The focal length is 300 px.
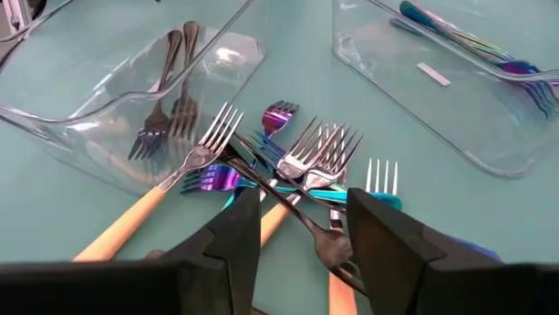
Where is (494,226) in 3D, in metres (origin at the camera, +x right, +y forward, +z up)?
(0.158, 0.218, -0.051)

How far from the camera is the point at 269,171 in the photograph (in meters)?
0.249

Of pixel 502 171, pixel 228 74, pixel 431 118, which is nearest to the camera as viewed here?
pixel 502 171

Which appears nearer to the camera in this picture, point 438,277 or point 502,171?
point 438,277

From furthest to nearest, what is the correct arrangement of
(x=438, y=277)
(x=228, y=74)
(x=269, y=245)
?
(x=228, y=74) → (x=269, y=245) → (x=438, y=277)

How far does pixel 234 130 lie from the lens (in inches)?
10.40

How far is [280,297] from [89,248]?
5.45 inches

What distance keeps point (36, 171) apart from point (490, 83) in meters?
0.446

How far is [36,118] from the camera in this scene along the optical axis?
0.986 feet

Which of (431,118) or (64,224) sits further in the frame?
(431,118)

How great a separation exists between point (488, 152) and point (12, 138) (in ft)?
1.469

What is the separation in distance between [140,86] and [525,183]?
373 mm

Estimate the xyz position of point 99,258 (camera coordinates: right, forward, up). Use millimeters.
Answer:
(-126, 203, -71)

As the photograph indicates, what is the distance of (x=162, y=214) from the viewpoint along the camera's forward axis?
23.3cm

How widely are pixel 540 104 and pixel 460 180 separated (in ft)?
0.415

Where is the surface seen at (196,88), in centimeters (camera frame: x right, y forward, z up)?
(-8.9, 31.7, 7.4)

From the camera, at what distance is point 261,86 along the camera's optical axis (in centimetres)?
31.5

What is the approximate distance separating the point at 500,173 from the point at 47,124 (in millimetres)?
422

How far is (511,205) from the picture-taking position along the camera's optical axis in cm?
22.7

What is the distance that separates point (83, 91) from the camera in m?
0.323

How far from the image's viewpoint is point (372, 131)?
0.274m

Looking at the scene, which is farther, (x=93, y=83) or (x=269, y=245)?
(x=93, y=83)

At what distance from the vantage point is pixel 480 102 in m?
0.289
